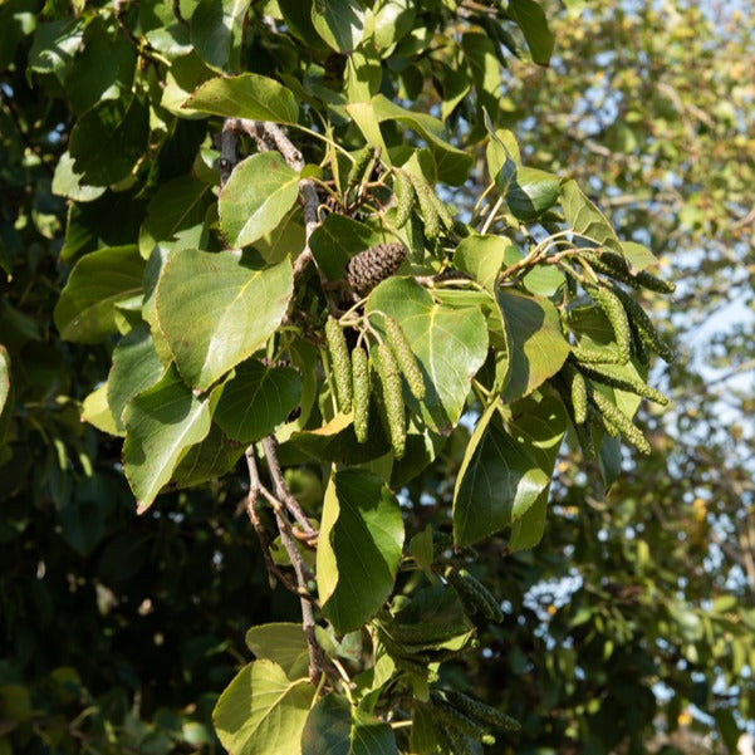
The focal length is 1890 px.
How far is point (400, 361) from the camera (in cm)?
64.9
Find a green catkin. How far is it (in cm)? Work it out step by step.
Pixel: (392, 398)
Endpoints: (385, 343), (401, 457)
Span in pixels = sqrt((401 - 385)^2 + (457 - 343)^2) = 115 px
Real span: about 3.9 cm
Distance from the camera = focal length * real span / span in pixels = 1890 * 3.9 / 115 = 64.1 cm
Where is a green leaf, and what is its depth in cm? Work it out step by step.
Pixel: (357, 548)
Endpoints: (348, 631), (364, 471)
Span in pixels = sqrt((364 - 348)^2 + (631 - 471)^2) = 161 px
Real span: about 5.8 cm
Distance from the camera = focal length * real span / span in pixels = 1890 * 5.8 / 161 = 68.1 cm
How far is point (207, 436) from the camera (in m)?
0.713
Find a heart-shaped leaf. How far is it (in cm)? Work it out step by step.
Pixel: (219, 310)
Endpoints: (171, 352), (287, 260)
Span in pixels = sqrt((287 - 171)^2 + (352 - 260)^2) = 148 px
Real span: about 5.4 cm
Distance from the camera = focal length * real span / span in pixels = 1890 * 5.4 / 148 = 69.0 cm
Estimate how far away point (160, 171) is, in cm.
88.1
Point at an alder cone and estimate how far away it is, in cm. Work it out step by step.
Pixel: (373, 266)
Endpoints: (348, 283), (402, 245)
Span in pixels = sqrt((402 - 348)^2 + (283 - 245)^2) = 66 px
Real span: about 2.4 cm
Distance from the camera = focal length * real span / span in pixels = 1890 * 2.4 / 66 = 68.7 cm
